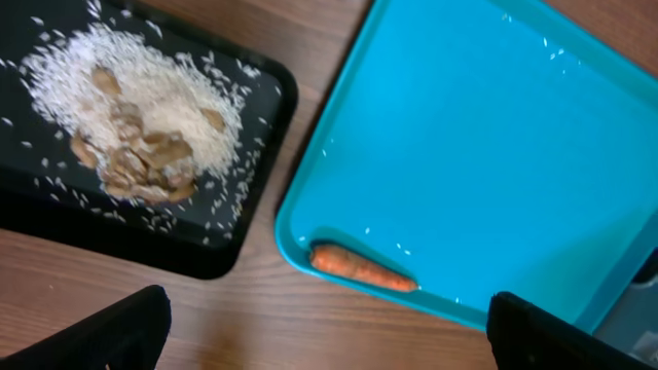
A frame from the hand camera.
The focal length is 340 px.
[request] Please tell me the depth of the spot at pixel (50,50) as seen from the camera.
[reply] It's roughly 0.243 meters from the lens.
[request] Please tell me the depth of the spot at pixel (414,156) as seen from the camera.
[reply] It's roughly 0.314 meters from the lens.
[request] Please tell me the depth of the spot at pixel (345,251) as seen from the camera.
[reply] It's roughly 0.321 meters from the lens.
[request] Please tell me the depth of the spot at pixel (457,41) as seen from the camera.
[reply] It's roughly 0.287 meters from the lens.
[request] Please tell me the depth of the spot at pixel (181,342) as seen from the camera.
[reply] It's roughly 0.340 meters from the lens.
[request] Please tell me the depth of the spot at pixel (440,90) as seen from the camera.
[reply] It's roughly 0.298 meters from the lens.
